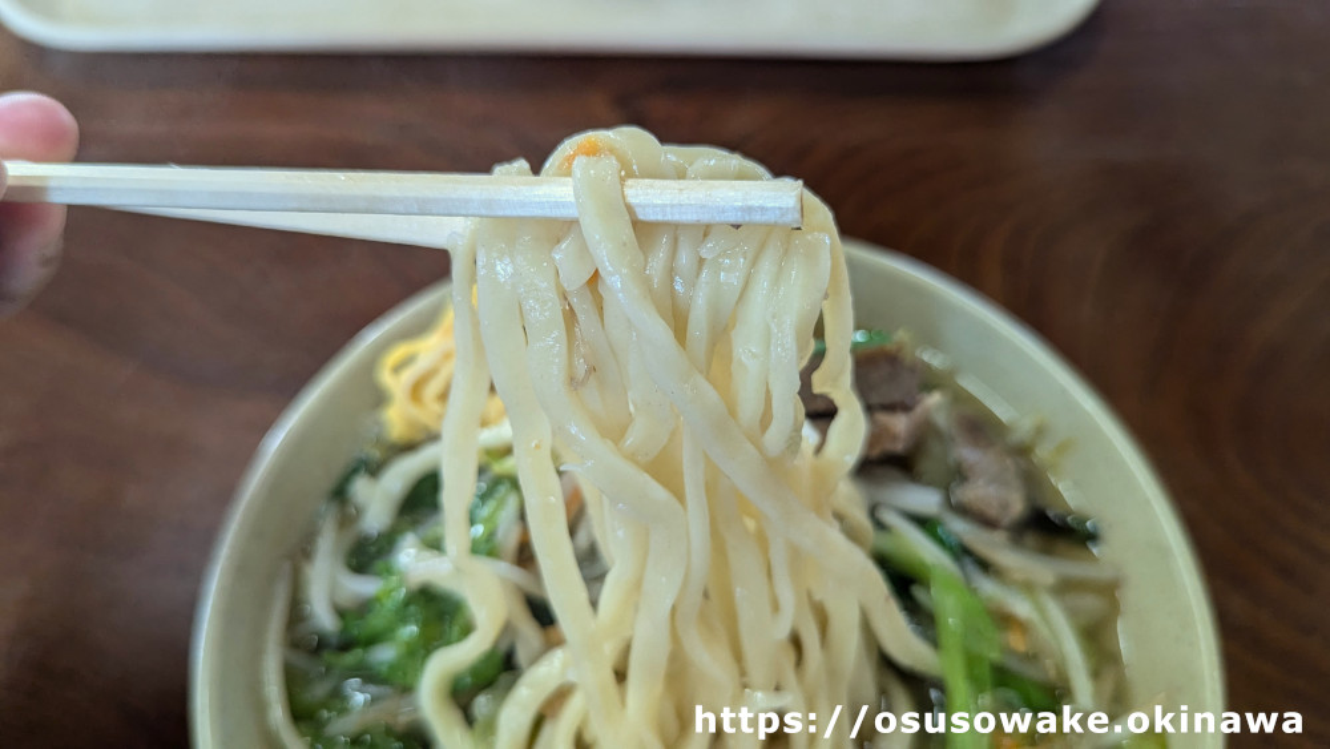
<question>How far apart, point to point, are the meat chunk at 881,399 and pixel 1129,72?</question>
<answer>It's about 13.8 cm.</answer>
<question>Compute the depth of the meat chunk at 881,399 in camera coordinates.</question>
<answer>Roughly 19.4 cm from the viewpoint.</answer>
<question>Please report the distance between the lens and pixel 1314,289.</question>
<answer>Roughly 21.8 cm from the viewpoint.</answer>
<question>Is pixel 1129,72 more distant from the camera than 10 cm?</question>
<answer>yes</answer>
